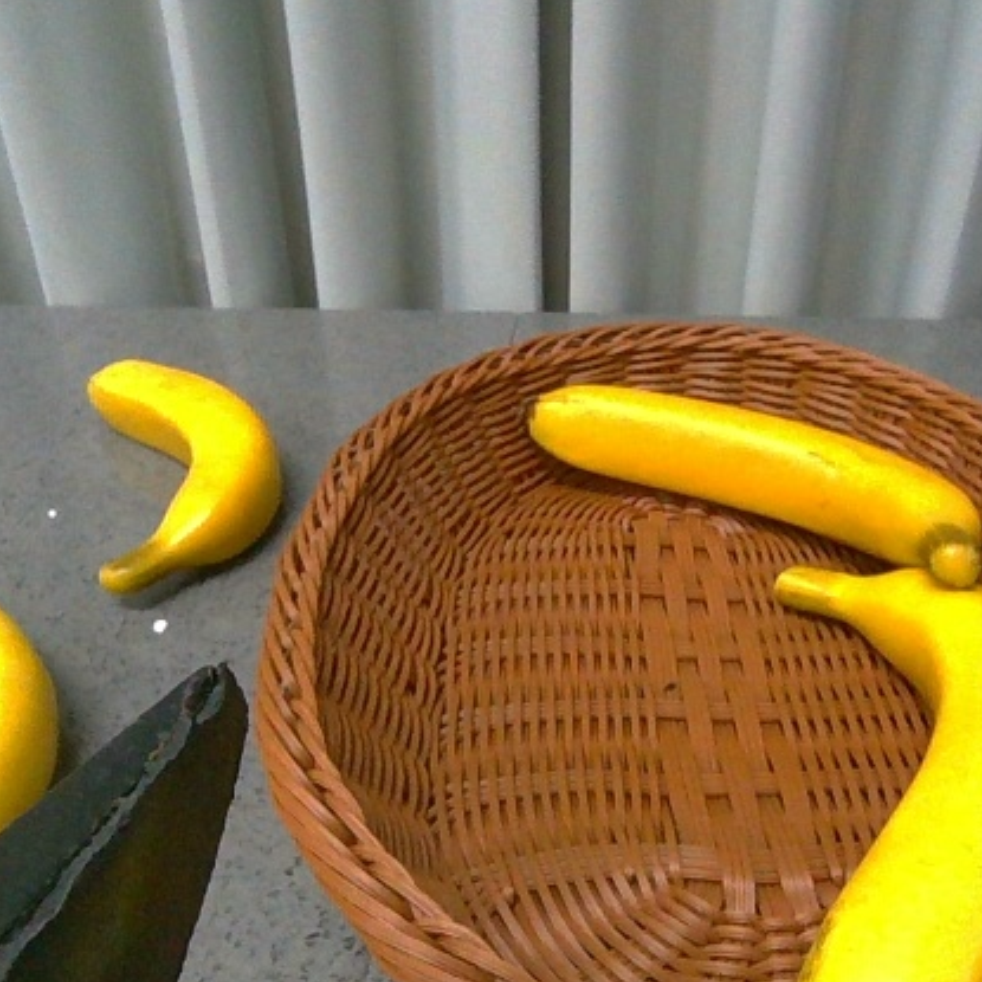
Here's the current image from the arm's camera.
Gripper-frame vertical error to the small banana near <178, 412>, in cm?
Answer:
down 12.4 cm
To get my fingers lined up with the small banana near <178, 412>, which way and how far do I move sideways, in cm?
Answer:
left 16.6 cm
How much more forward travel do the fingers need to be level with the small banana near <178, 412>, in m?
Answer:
about 0.311 m
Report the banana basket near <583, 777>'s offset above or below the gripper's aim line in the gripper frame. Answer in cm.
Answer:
down 14.7 cm
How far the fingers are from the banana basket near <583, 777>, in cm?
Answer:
about 19.0 cm
